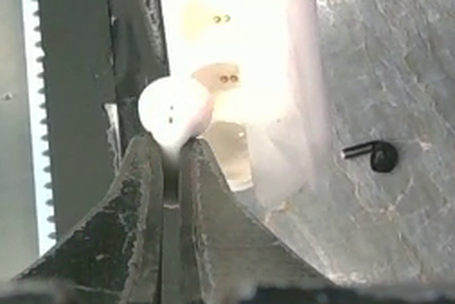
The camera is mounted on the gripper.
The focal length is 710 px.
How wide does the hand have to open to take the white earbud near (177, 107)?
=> 1.4 centimeters.
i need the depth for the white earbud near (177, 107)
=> 14.2 centimeters.
